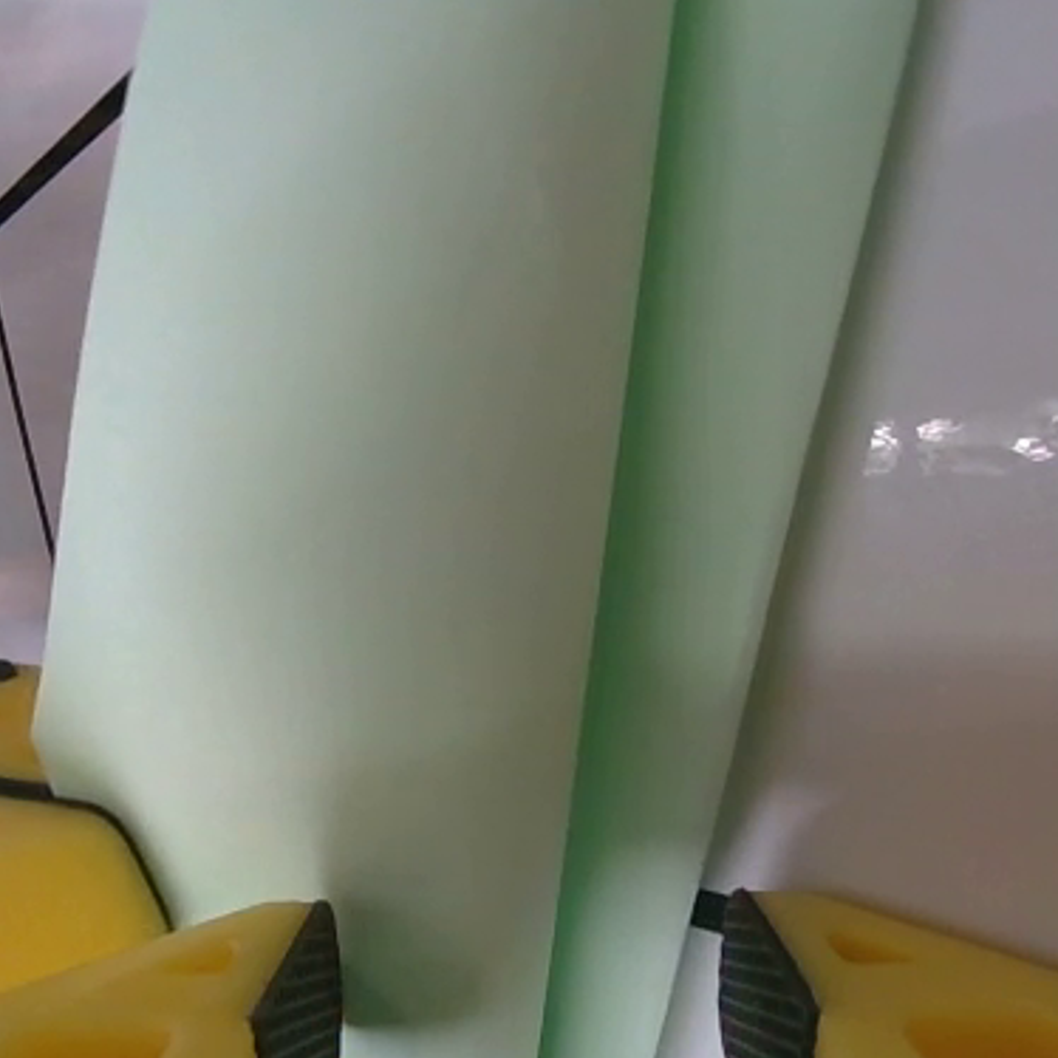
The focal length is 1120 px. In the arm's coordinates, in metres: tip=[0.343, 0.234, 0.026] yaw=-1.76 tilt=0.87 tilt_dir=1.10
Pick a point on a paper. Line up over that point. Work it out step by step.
Paper: pixel (355, 352)
Going straight down, the gripper lands at: (631, 899)
Error right in the picture ≈ -0.015 m
Error up in the picture ≈ 0.049 m
Picture right, in the arm's axes = (cos(yaw), sin(yaw)) = (cos(-1.76), sin(-1.76)) = (-0.188, -0.982)
Picture up, in the arm's axes = (-sin(yaw), cos(yaw)) = (0.982, -0.188)
Move = error right × picture right + error up × picture up = -0.015 × (-0.188, -0.982) + 0.049 × (0.982, -0.188) = (0.051, 0.006) m
New position = tip + move = (0.343, 0.234) + (0.051, 0.006) = (0.394, 0.240) m
Distance to move = √(0.051² + 0.006²) = 0.051 m
Lined up to begin with (within 0.02 m)? 0.051 ≥ 0.02, so no
